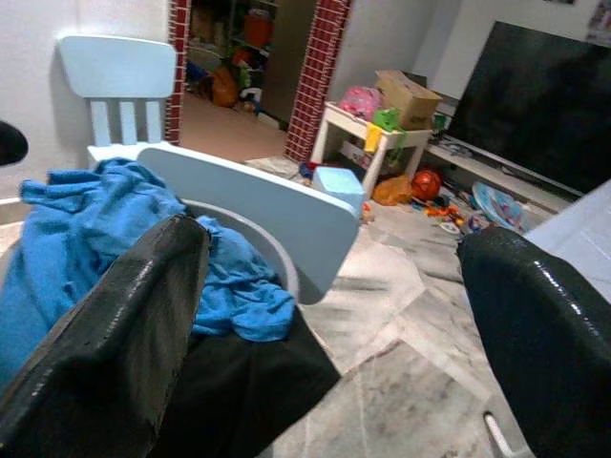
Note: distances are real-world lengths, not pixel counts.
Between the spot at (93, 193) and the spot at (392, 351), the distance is 43.0 inches.
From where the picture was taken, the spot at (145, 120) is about 57.9 inches away.
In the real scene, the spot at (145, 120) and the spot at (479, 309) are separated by 62.1 inches, point to point.
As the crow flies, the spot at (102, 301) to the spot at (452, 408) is 49.7 inches.
